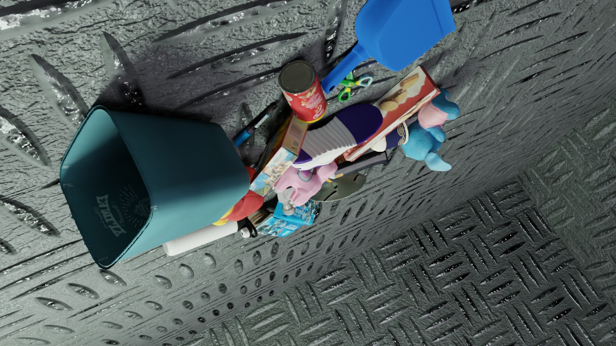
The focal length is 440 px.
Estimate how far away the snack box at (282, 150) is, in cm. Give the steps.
Edges: (303, 121), (252, 191)
Physical size ≈ 17.4 cm
Size in pixels = √((303 − 252)² + (191 − 121)²) = 87 px
Distance from the camera = focal length × physical size / size in pixels = 440 × 17.4 / 87 = 88.0 cm
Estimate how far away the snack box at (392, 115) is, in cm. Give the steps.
Edges: (342, 154), (433, 80)
Physical size ≈ 27.8 cm
Size in pixels = √((433 − 342)² + (154 − 80)²) = 117 px
Distance from the camera = focal length × physical size / size in pixels = 440 × 27.8 / 117 = 104.5 cm
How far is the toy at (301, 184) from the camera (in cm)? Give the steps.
Edges: (333, 161), (290, 205)
Physical size ≈ 15.3 cm
Size in pixels = √((333 − 290)² + (205 − 161)²) = 62 px
Distance from the camera = focal length × physical size / size in pixels = 440 × 15.3 / 62 = 108.6 cm
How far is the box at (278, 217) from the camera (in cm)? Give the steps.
Edges: (249, 216), (317, 214)
Physical size ≈ 20.9 cm
Size in pixels = √((317 − 249)² + (216 − 214)²) = 68 px
Distance from the camera = focal length × physical size / size in pixels = 440 × 20.9 / 68 = 135.2 cm
